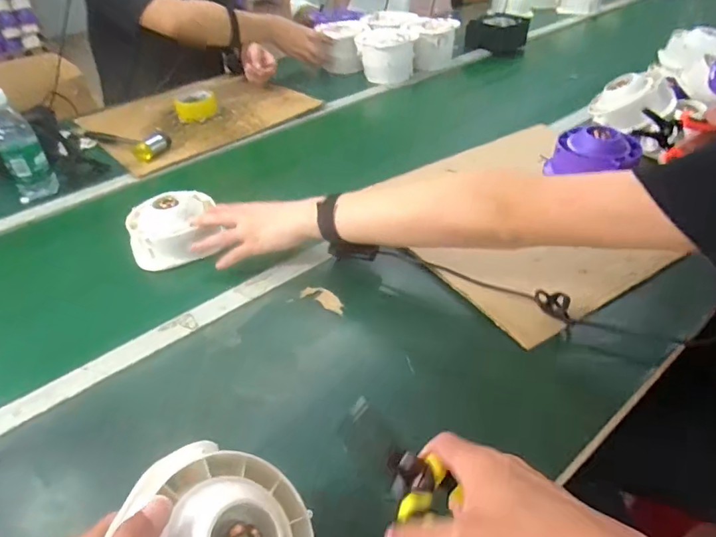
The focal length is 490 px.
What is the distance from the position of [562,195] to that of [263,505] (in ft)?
1.30

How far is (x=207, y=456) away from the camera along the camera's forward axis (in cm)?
35.1

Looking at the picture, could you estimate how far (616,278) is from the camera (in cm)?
60.8

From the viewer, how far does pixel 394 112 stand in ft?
4.21

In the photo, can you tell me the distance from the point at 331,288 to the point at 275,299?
0.246ft

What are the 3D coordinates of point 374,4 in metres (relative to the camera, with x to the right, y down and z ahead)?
(0.052, -0.839, 1.575)

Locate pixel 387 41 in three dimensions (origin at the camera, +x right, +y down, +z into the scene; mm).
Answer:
(71, -545, 1188)

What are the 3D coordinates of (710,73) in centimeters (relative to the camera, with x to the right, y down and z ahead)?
(61.3, -33.9, 86.0)

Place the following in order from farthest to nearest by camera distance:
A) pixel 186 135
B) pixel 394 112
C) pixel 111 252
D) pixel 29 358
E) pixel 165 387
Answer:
1. pixel 394 112
2. pixel 186 135
3. pixel 111 252
4. pixel 29 358
5. pixel 165 387

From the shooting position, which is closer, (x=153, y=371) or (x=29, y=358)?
(x=153, y=371)

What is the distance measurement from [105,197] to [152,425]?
533 mm

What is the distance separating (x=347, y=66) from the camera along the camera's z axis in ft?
4.17

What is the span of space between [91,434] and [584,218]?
0.55 m

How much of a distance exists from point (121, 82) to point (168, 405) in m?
1.20

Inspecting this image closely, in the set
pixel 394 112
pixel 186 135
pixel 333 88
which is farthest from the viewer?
pixel 333 88

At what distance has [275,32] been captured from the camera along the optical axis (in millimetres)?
1202

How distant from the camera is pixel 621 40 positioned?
1.74 m

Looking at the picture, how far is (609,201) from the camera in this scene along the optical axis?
0.48m

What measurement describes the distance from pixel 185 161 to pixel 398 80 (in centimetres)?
58.2

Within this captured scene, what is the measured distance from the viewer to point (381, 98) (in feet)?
4.10

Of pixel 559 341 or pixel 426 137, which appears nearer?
pixel 559 341

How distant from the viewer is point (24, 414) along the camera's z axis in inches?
21.24

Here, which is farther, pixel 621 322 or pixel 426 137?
pixel 426 137
